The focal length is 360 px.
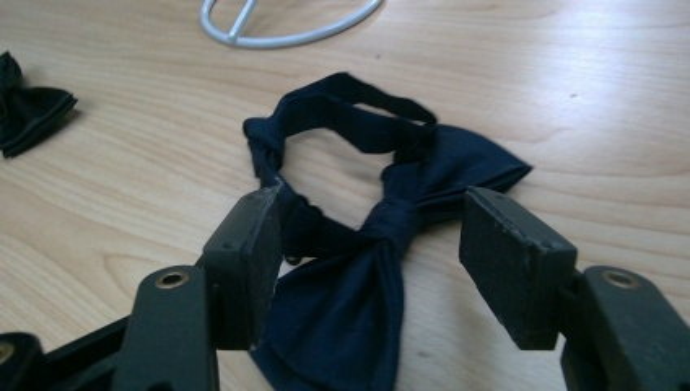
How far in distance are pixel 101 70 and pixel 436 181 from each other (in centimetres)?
23.7

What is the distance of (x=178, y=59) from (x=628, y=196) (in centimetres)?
24.9

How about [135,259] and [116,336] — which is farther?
[135,259]

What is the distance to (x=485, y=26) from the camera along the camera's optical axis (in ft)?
0.654

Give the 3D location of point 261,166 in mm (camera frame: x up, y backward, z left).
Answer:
(11, -138, 32)

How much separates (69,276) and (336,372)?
0.121 meters

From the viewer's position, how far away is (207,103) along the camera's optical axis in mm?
195

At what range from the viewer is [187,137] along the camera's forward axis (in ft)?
0.591

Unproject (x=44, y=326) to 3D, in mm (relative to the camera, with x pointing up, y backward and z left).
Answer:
(-48, -129, 110)

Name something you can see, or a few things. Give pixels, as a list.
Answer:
- black bow tie (28, 101)

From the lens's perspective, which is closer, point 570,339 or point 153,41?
point 570,339

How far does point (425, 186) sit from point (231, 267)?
7.1cm

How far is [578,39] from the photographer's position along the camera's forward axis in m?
0.183

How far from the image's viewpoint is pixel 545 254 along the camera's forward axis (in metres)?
0.066

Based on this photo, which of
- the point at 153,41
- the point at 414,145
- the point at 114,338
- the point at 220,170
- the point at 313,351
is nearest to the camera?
the point at 114,338

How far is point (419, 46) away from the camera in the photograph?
0.648 ft

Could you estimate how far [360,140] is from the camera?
0.477ft

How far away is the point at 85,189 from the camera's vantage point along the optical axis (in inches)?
6.64
